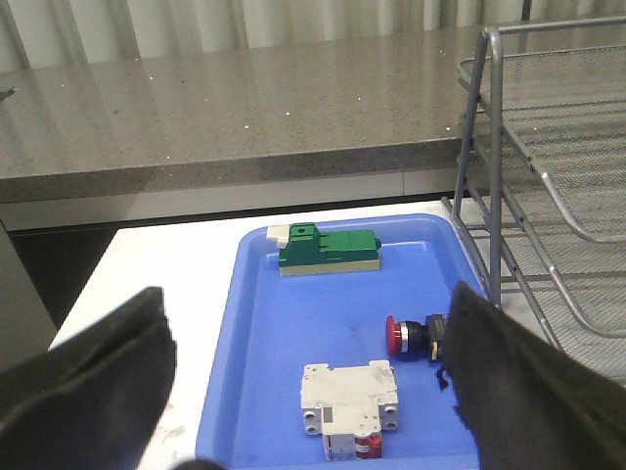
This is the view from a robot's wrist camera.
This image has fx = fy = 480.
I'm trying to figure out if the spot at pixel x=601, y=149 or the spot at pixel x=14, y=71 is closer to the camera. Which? the spot at pixel x=601, y=149
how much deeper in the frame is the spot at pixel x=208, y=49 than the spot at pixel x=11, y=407 ~1.144 metres
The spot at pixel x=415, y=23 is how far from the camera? ~1.181 metres
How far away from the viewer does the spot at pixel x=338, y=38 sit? ~1.193 metres
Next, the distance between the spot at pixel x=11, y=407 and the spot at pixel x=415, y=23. ~1.254 metres
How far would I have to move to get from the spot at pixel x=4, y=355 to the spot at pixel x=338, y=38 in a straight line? ~0.955 metres
